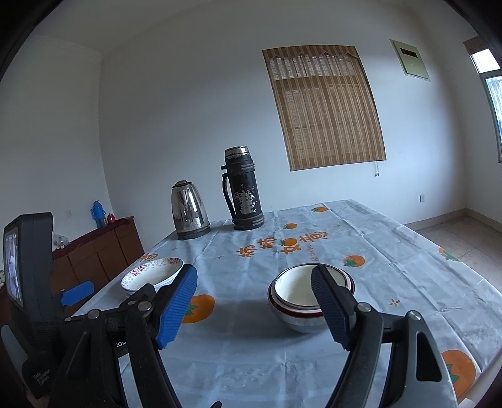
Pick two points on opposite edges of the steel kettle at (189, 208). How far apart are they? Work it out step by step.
True size ≈ 14.4 cm
Opposite edges: (172, 213), (203, 205)
Size in pixels = sqrt((203 - 172)^2 + (213 - 205)^2) = 32 px
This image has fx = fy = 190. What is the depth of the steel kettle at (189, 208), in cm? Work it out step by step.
Depth = focal length * true size / size in pixels = 190 * 14.4 / 32 = 85.5 cm
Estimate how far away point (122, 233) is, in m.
2.090
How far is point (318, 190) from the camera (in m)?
1.996
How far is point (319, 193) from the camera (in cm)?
200.3
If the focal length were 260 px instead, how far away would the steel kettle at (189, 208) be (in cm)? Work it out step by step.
Depth = focal length * true size / size in pixels = 260 * 14.4 / 32 = 117.0 cm
